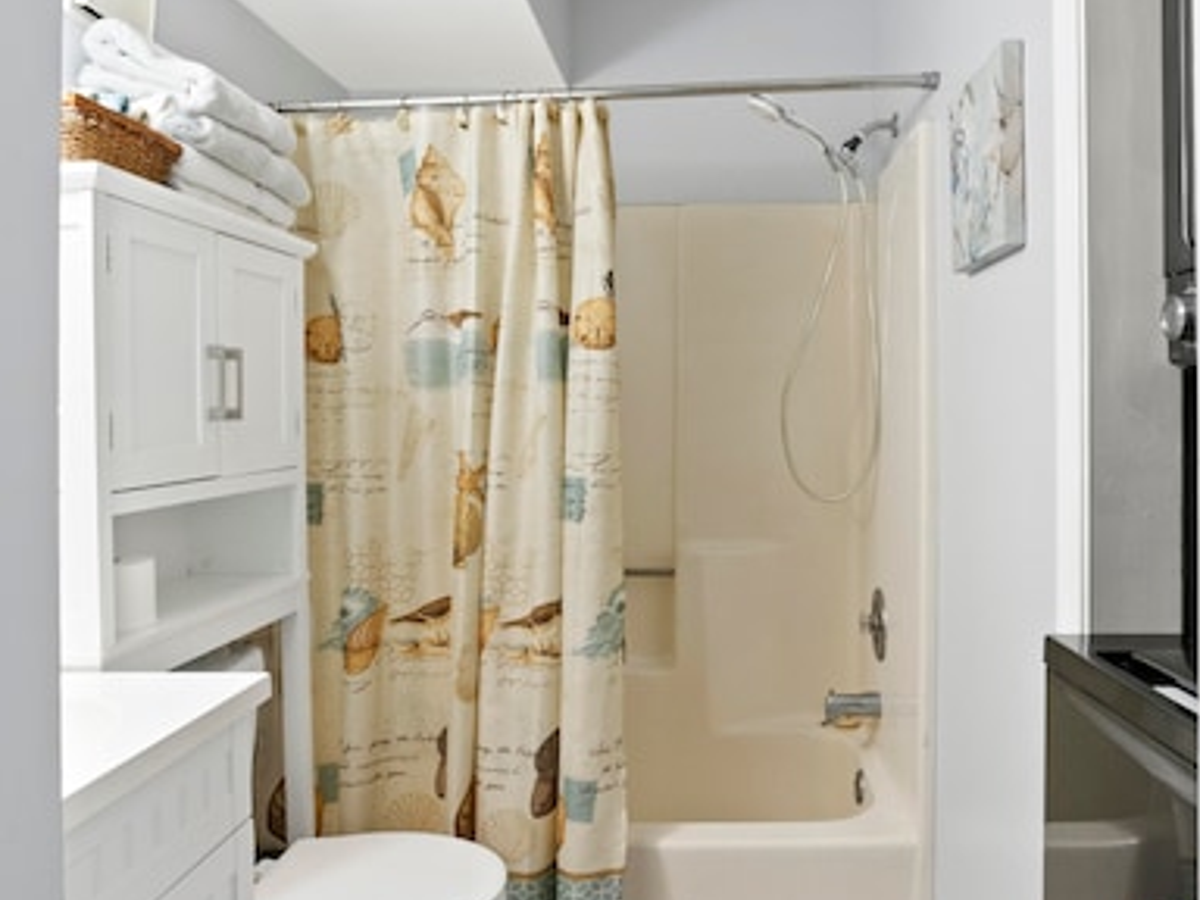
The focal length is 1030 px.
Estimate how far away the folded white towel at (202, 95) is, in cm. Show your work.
Edges: (83, 33), (296, 147)
Physical size ≈ 39.9 cm
Size in pixels = √((296 - 83)² + (147 - 33)²) = 242 px
Distance = focal length · physical size / size in pixels = 1030 · 39.9 / 242 = 169.8 cm
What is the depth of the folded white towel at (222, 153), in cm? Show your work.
Edges: (138, 102), (310, 196)
Physical size ≈ 33.9 cm
Size in pixels = √((310 - 138)² + (196 - 102)²) = 196 px
Distance = focal length · physical size / size in pixels = 1030 · 33.9 / 196 = 178.1 cm
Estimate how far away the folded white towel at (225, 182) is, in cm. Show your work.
Edges: (173, 168), (298, 215)
Physical size ≈ 23.2 cm
Size in pixels = √((298 - 173)² + (215 - 168)²) = 134 px
Distance = focal length · physical size / size in pixels = 1030 · 23.2 / 134 = 178.3 cm
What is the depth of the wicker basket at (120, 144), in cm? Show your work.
Edges: (60, 124), (181, 154)
Physical size ≈ 18.2 cm
Size in pixels = √((181 - 60)² + (154 - 124)²) = 125 px
Distance = focal length · physical size / size in pixels = 1030 · 18.2 / 125 = 150.0 cm
